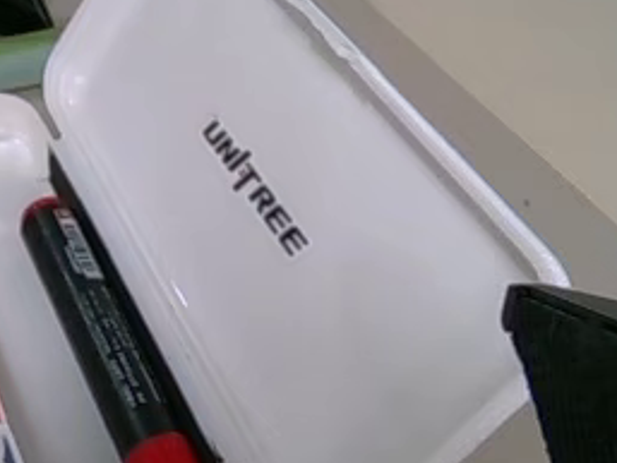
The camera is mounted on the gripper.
How far from the camera would you say point x=128, y=46 is (centimeters)?
29.0 centimetres

What's the z-distance of point x=183, y=41 from the camera (centimeters)?
27.3 centimetres

Tell me the distance from the viewpoint to point x=471, y=440. (Unit: centimeters)
19.0 centimetres

